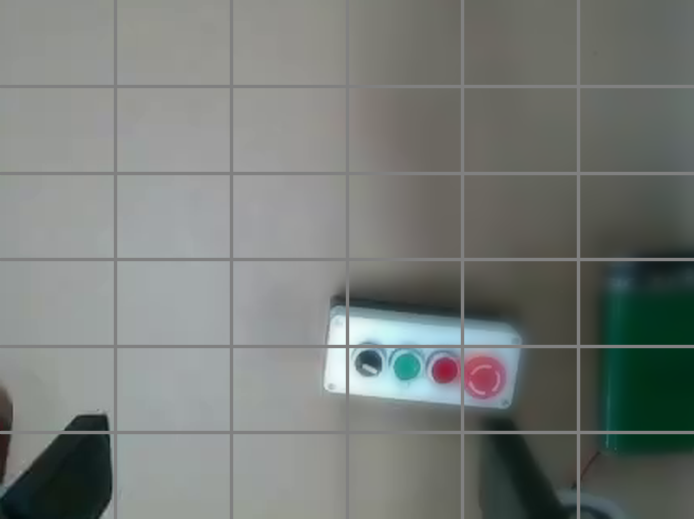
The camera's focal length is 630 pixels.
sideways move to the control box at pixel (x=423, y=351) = 8.1 cm right.
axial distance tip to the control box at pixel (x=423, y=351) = 38.7 cm.
